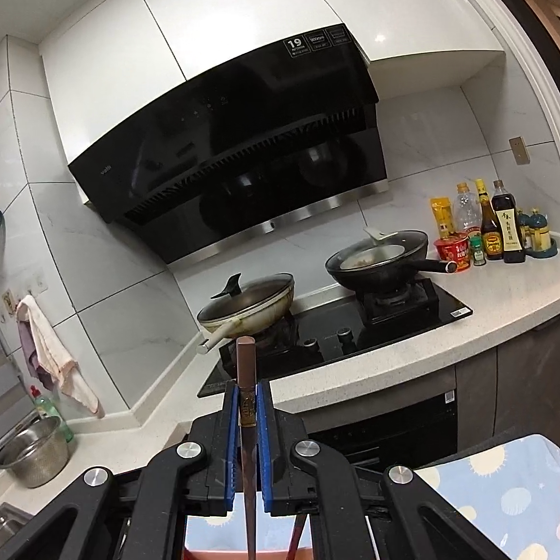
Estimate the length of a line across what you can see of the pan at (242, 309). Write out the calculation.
Physical size ≈ 29.6 cm
Edge pixels: (199, 322), (294, 285)
Apparent size = sqrt((294 - 199)^2 + (322 - 285)^2) = 102 px
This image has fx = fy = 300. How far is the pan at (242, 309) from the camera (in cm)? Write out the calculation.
Depth = focal length * physical size / apparent size = 300 * 29.6 / 102 = 87.1 cm
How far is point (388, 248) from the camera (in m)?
0.75
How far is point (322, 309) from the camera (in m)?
1.04
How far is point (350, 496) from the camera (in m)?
0.06
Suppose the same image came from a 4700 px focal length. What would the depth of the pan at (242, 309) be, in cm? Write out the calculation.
Depth = focal length * physical size / apparent size = 4700 * 29.6 / 102 = 1363.9 cm
